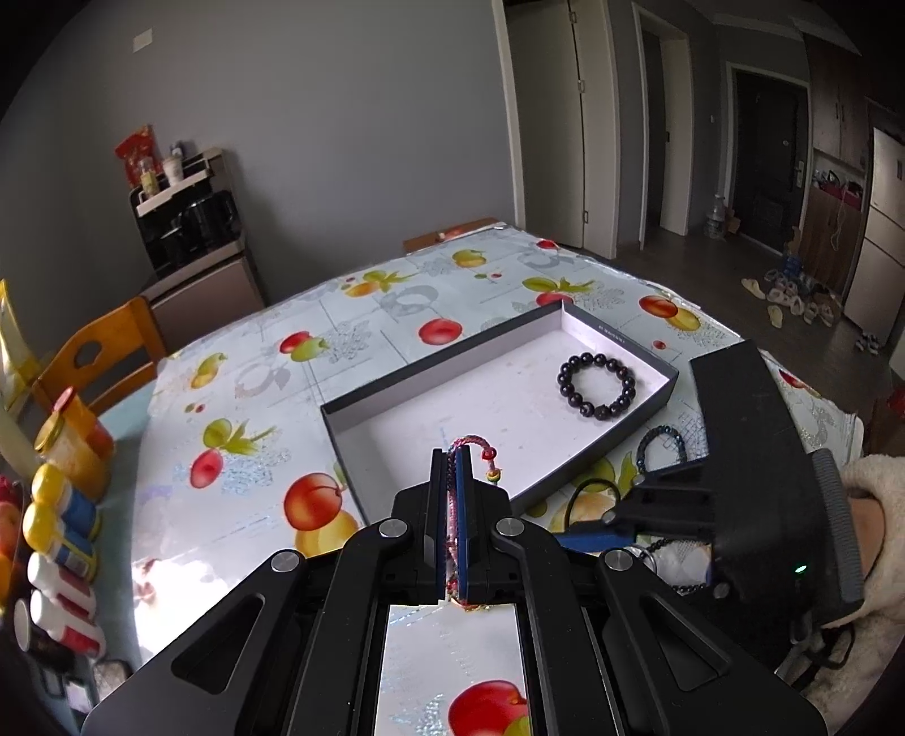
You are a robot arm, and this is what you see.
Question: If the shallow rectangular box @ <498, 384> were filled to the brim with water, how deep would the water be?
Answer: 34 millimetres

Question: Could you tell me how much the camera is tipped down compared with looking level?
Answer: 40°

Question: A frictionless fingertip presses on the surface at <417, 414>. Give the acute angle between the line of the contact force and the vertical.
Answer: 1°

